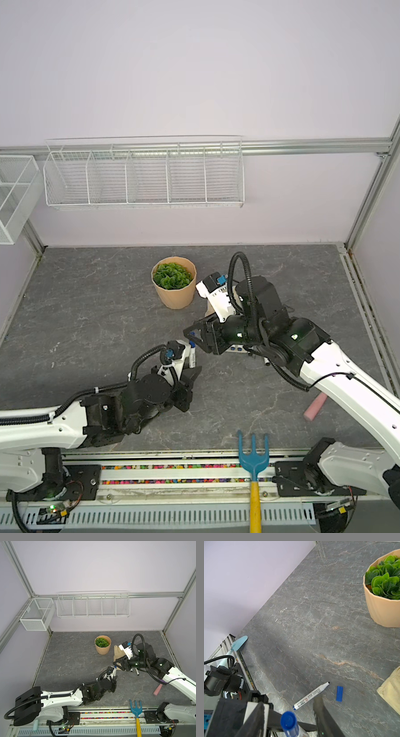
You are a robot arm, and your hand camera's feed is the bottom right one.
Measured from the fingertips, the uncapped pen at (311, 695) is 26.6 centimetres away.
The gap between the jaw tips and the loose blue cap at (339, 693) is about 25.9 centimetres.
